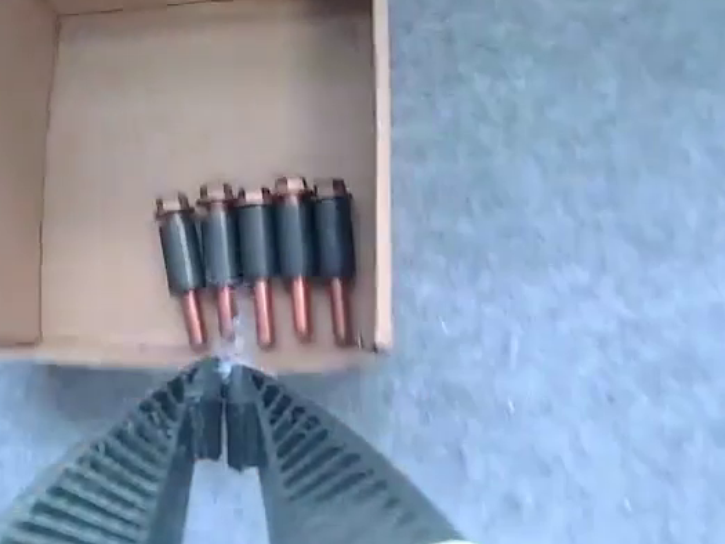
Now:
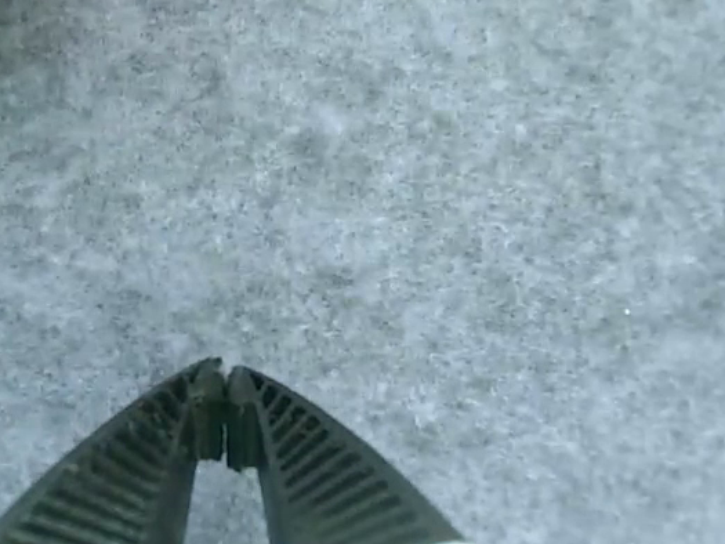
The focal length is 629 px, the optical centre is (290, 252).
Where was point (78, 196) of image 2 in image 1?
hidden
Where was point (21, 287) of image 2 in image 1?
hidden
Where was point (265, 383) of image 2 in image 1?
on the gripper
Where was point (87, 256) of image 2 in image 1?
hidden
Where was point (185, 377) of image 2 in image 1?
on the gripper
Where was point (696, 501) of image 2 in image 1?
out of view
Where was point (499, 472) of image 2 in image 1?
out of view
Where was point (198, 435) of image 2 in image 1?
on the gripper
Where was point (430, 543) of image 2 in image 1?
on the gripper
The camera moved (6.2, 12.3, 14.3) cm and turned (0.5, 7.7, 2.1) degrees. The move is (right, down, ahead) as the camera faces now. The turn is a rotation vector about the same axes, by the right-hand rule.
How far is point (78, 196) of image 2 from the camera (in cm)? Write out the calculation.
Same point in image 1: hidden, so can't triangulate
Depth by eye ≈ 14.6 cm
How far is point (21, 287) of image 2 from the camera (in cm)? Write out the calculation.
Same point in image 1: hidden, so can't triangulate
Depth by eye ≈ 14.4 cm
